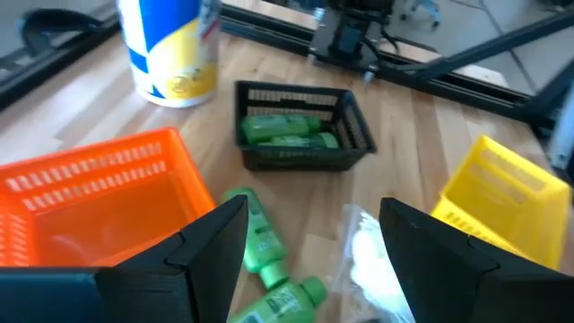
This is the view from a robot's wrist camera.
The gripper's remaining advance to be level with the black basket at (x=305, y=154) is 21.1 centimetres.
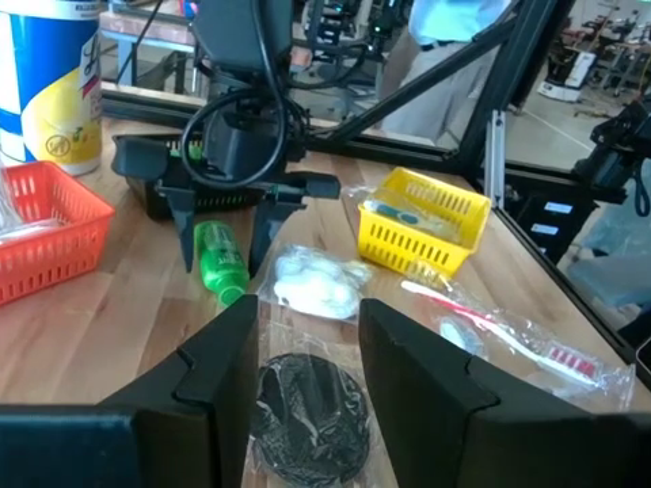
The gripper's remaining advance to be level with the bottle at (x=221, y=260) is 24.1 centimetres.
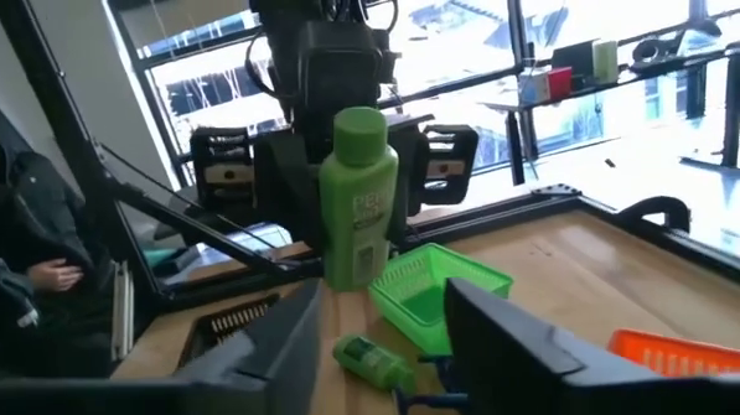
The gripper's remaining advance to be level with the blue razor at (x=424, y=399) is 16.5 centimetres.
